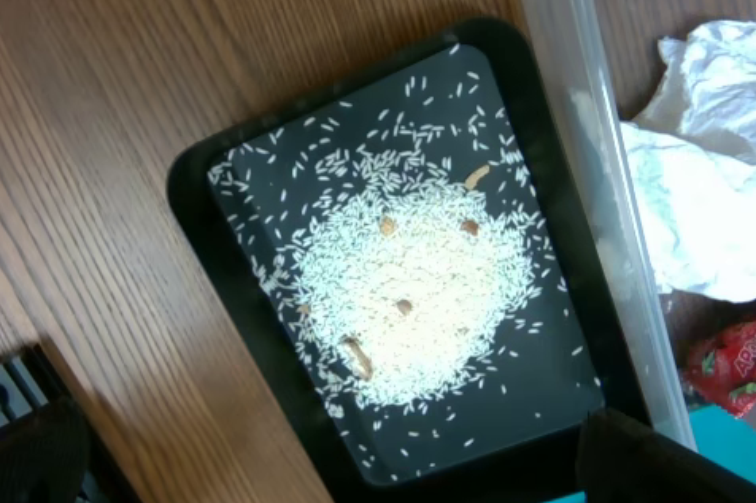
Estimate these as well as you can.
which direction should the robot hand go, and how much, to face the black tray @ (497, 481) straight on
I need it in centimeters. 10.5 to the right, 21.1 down
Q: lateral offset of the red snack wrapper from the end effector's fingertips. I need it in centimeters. 21.4 to the right
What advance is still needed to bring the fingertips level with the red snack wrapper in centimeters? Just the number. 14.6
